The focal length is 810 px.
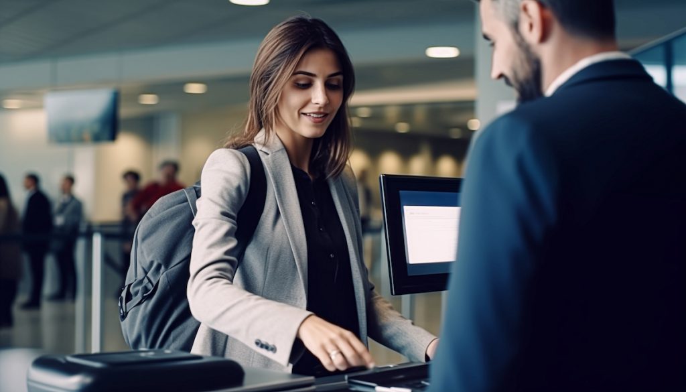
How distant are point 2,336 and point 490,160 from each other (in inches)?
274

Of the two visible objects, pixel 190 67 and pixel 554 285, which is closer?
pixel 554 285

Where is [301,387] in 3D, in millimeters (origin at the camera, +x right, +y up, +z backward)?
(-60, -278, -1177)

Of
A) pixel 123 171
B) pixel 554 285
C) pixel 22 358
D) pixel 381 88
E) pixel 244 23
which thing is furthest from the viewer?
pixel 123 171

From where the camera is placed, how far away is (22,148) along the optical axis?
11.8 meters

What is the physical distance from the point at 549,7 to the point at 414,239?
0.88 meters

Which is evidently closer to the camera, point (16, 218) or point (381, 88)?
point (16, 218)

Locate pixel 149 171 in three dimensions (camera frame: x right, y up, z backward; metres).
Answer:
(-3.50, 0.44, -14.66)

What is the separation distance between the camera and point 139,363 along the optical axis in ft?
3.51

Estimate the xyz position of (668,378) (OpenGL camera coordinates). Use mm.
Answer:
(326, -183, -815)

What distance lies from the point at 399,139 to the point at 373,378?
1798 centimetres

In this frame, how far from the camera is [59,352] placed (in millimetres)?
5887

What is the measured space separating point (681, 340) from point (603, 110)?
9.6 inches

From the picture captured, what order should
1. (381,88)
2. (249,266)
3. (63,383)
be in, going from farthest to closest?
1. (381,88)
2. (249,266)
3. (63,383)

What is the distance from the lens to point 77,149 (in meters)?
12.8

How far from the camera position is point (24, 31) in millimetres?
8773

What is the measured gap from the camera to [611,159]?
0.78 meters

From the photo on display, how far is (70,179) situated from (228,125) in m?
5.06

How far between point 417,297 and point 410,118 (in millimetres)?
6481

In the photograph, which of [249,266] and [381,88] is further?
[381,88]

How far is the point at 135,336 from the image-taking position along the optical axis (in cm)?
174

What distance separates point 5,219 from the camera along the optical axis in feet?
26.3

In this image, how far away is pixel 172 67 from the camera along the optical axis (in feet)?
31.4
